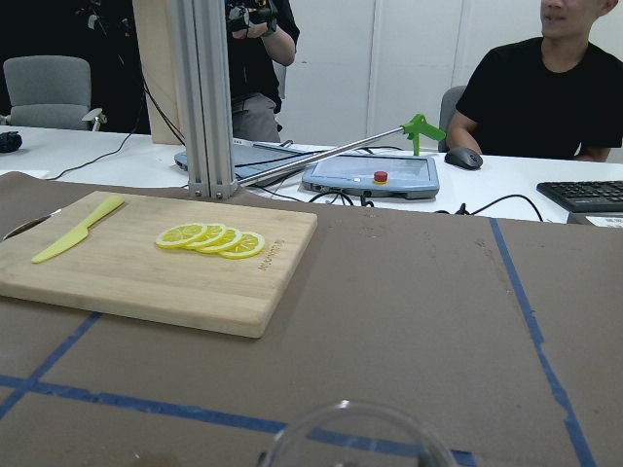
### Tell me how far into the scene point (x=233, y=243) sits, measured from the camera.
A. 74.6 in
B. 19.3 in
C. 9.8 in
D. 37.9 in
B. 19.3 in

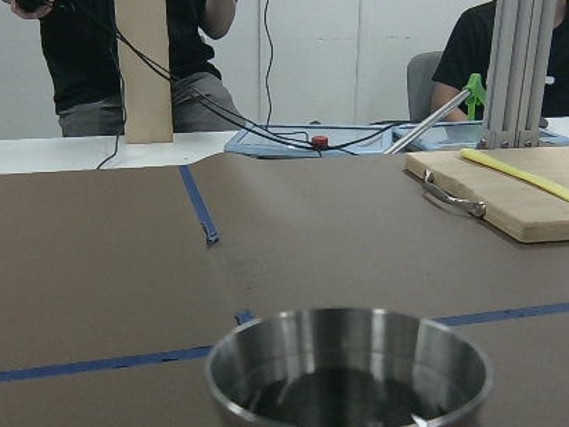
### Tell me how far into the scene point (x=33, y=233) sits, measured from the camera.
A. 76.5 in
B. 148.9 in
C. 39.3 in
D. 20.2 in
D. 20.2 in

